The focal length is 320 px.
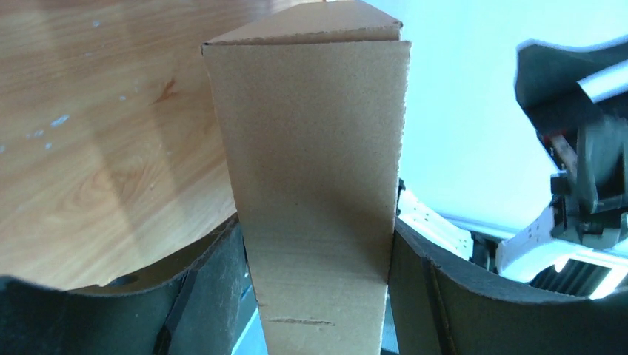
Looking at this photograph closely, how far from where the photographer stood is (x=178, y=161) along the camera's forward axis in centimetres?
24.6

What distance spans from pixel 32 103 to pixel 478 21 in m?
0.678

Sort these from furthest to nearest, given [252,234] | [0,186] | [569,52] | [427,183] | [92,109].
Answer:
1. [427,183]
2. [569,52]
3. [92,109]
4. [0,186]
5. [252,234]

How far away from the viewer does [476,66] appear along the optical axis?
2.093 feet

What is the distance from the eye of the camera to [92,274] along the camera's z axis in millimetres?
193

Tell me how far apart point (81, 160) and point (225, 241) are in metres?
0.122

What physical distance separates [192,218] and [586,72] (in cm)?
38.0

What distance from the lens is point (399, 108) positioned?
3.54 inches

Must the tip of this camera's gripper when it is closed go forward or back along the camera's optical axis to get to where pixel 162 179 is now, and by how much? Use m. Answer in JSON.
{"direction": "forward", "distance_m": 0.084}

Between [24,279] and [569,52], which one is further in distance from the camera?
[569,52]

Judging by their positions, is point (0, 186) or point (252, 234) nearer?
point (252, 234)

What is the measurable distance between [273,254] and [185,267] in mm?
43

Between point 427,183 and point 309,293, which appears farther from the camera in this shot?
point 427,183

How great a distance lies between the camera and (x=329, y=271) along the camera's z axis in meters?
0.126

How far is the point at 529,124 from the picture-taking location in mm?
664

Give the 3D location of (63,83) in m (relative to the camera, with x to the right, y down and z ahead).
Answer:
(-0.126, -0.048, 0.156)

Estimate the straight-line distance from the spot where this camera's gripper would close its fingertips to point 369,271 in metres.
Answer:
0.037

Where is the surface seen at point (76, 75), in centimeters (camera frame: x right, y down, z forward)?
(-12.4, -5.4, 16.1)

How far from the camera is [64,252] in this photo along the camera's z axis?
0.173 metres

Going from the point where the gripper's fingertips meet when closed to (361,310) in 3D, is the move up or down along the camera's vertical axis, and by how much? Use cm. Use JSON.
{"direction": "down", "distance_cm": 3.8}

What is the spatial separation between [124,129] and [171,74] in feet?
0.174

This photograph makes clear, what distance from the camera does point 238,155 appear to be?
3.95 inches

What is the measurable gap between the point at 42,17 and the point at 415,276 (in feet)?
0.626

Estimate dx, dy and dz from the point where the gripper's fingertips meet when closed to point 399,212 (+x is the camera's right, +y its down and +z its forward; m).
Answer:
(0.127, 0.033, 0.354)

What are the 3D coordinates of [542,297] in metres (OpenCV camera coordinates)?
(0.042, 0.022, 0.060)

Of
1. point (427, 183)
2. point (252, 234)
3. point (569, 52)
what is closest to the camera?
point (252, 234)

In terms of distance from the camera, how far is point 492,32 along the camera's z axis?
0.599 meters
